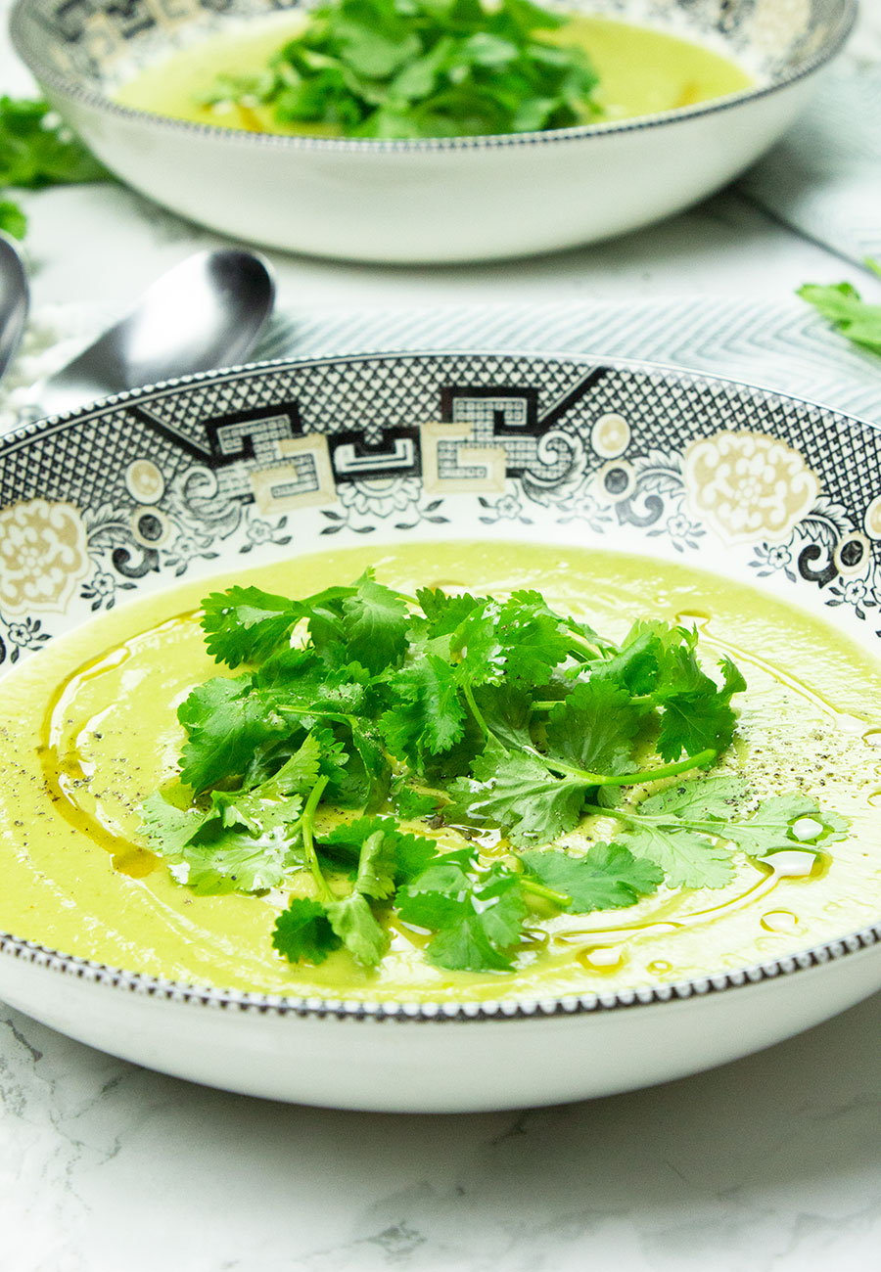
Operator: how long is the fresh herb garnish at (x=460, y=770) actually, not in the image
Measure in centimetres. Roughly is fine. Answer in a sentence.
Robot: It's about 13 cm long.
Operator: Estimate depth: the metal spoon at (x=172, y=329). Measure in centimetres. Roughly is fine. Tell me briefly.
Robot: Roughly 65 cm from the viewpoint.
